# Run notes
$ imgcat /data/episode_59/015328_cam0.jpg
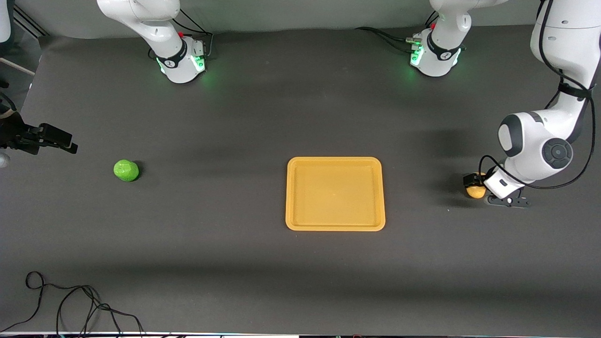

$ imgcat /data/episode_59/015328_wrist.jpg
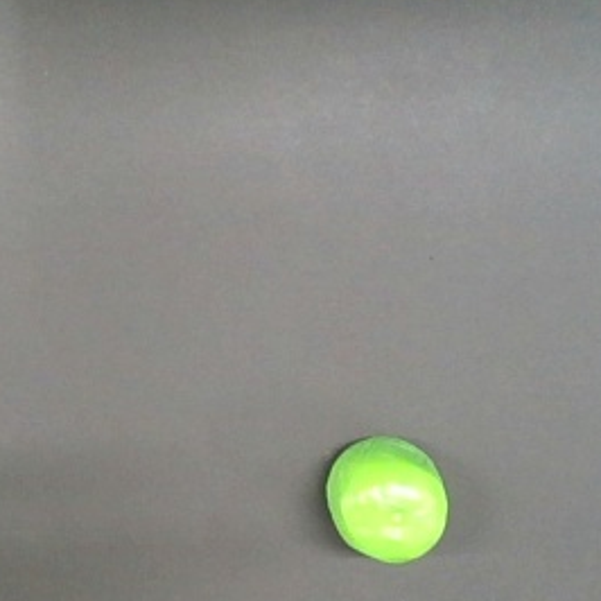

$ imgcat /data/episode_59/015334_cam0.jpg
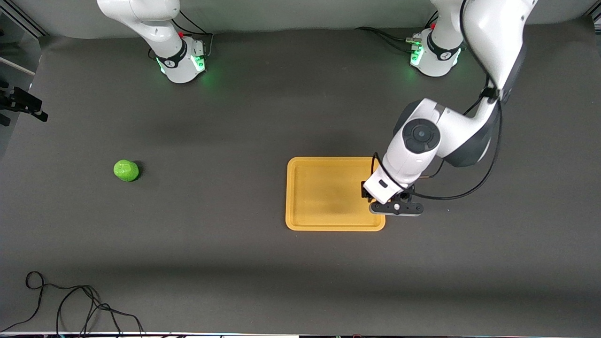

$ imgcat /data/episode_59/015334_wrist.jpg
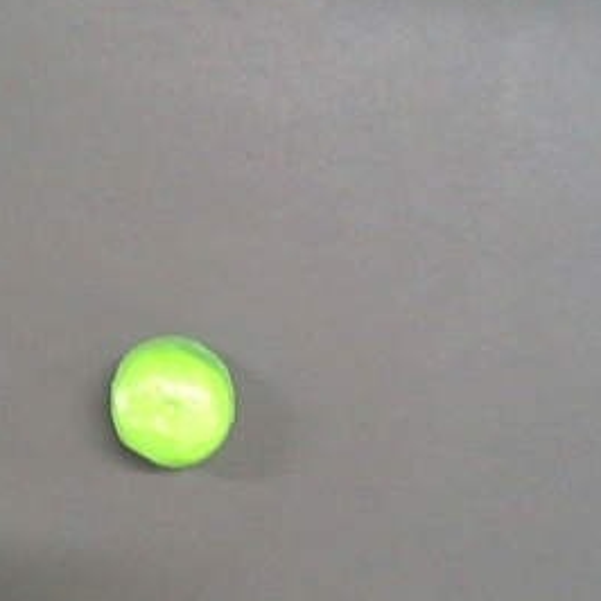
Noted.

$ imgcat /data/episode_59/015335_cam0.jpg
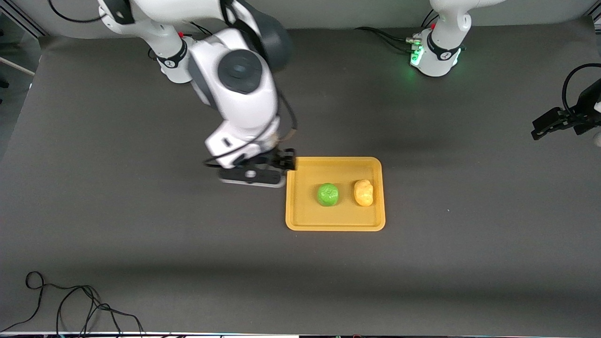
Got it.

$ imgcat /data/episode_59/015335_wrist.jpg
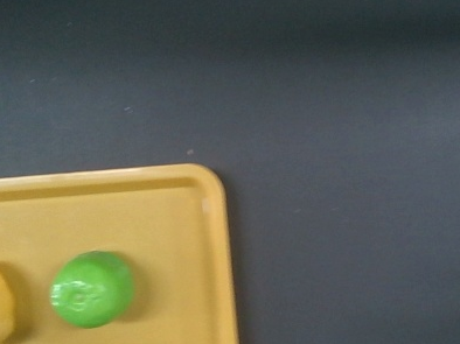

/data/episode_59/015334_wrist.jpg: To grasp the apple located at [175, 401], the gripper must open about 0.073 m.
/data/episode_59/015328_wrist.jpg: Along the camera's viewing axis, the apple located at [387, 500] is 0.532 m out.
